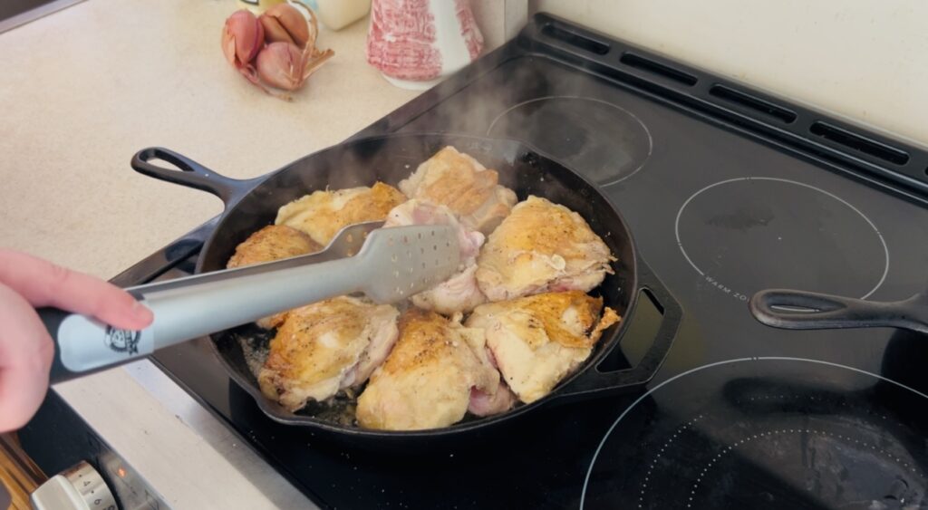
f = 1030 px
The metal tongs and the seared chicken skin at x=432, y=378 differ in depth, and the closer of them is the metal tongs.
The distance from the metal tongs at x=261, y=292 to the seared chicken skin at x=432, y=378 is 15 centimetres.
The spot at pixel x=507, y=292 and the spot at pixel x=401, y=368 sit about 11 centimetres from each other.
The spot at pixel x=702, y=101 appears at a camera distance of 96 centimetres.
